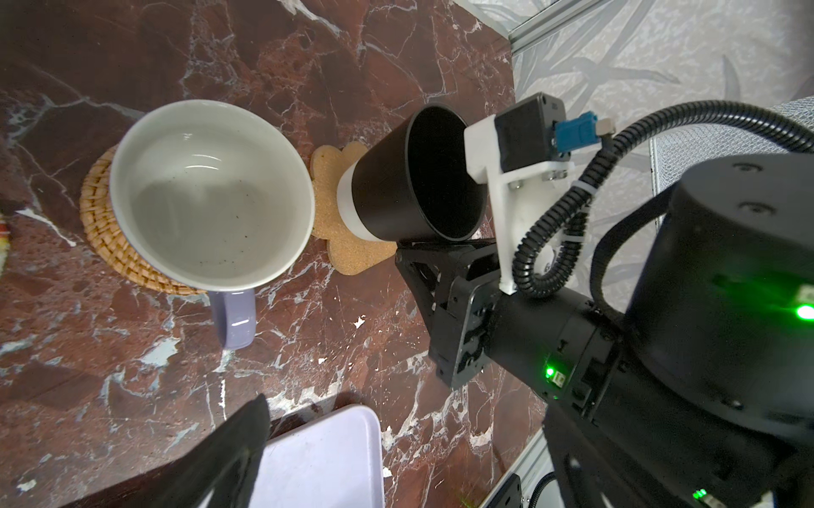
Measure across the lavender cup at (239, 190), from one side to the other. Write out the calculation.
Physical span: about 8.7 cm
Edges: (154, 267), (291, 144)
Span in the image = sqrt((291 - 154)^2 + (267 - 144)^2) = 184 px
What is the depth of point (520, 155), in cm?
14.3
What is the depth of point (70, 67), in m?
0.171
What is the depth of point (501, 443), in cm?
47.0
